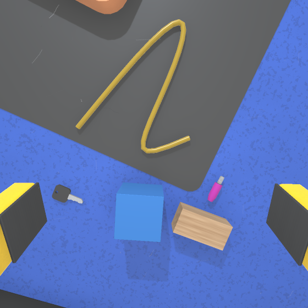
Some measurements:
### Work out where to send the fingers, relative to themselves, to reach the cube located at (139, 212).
Left 1.8 centimetres, down 8.7 centimetres, forward 11.2 centimetres.

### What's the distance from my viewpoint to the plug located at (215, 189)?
26.8 centimetres.

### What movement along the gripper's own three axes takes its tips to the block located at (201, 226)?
Right 5.7 centimetres, down 12.2 centimetres, forward 13.2 centimetres.

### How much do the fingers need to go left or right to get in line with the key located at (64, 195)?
Left 12.2 centimetres.

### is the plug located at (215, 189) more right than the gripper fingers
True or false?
True.

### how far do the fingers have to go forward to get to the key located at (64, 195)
16.0 centimetres.

